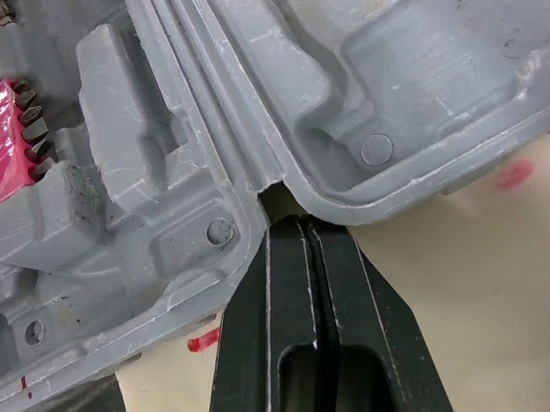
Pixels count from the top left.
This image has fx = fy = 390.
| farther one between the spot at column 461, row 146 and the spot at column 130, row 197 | the spot at column 130, row 197 |
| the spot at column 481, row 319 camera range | 3 in |
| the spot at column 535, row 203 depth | 3 in |
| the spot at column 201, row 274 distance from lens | 4 in |
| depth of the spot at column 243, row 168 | 4 in |
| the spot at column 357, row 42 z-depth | 4 in |
